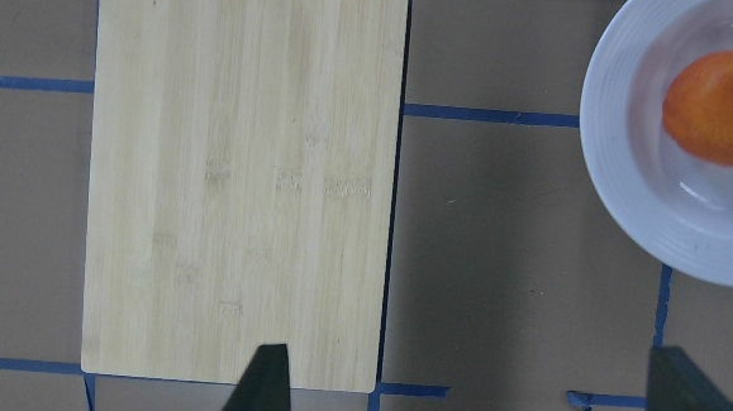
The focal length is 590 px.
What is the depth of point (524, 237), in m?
0.494
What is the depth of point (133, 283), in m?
0.481
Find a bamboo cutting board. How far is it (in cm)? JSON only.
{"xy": [241, 166], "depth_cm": 47.7}
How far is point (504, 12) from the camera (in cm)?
48.0
